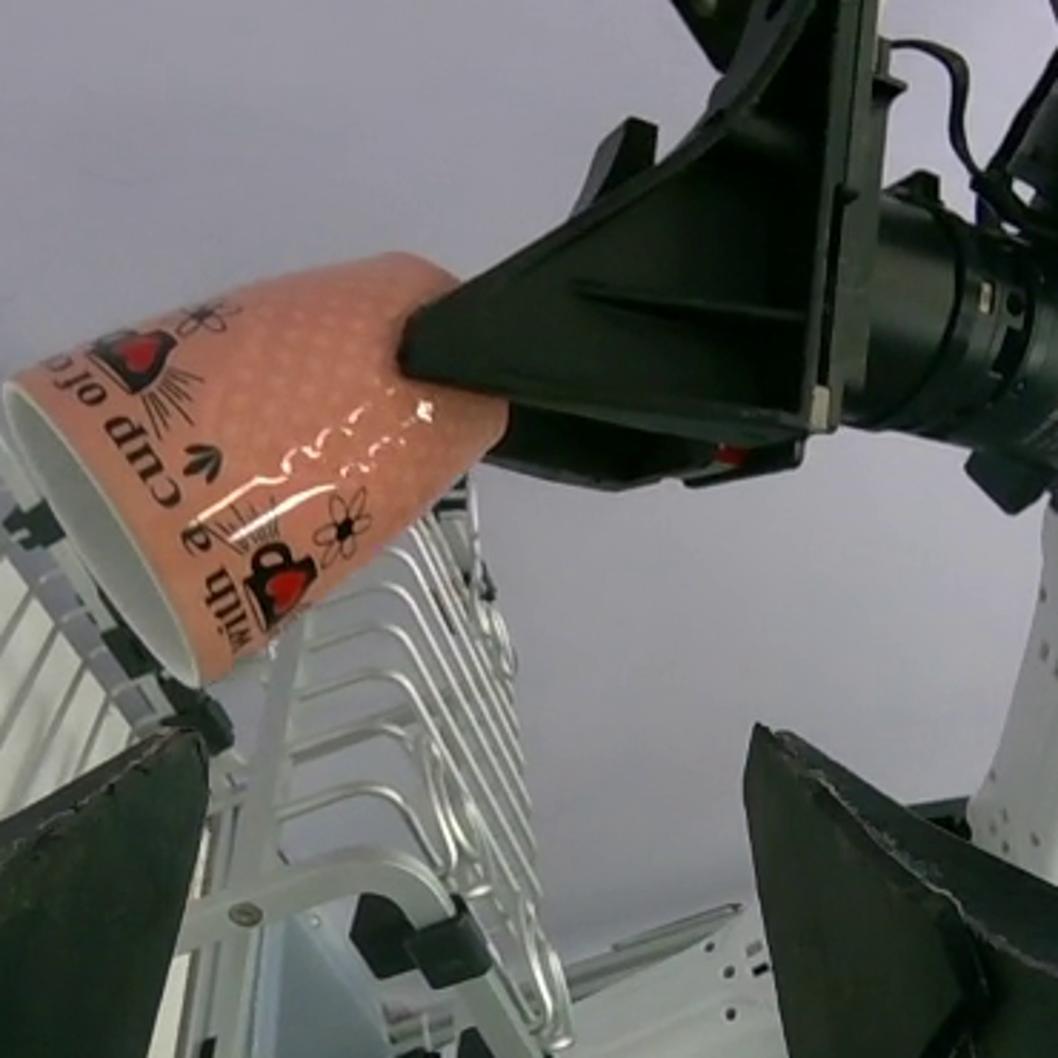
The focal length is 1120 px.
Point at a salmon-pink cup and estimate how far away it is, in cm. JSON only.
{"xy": [227, 453], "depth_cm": 19.4}
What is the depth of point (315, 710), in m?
0.355
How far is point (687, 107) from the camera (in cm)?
56.6
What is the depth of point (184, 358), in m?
0.199
